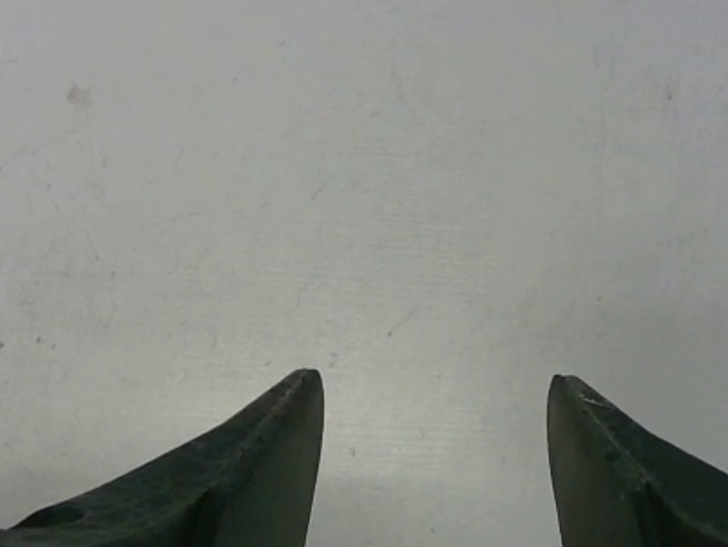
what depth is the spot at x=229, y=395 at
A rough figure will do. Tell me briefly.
The depth of the spot at x=229, y=395 is 16 in.
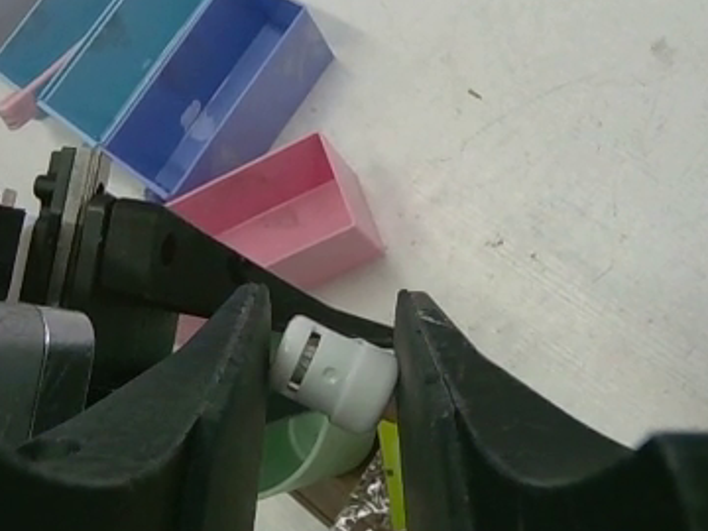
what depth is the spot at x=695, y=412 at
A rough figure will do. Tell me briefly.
The depth of the spot at x=695, y=412 is 18 in.
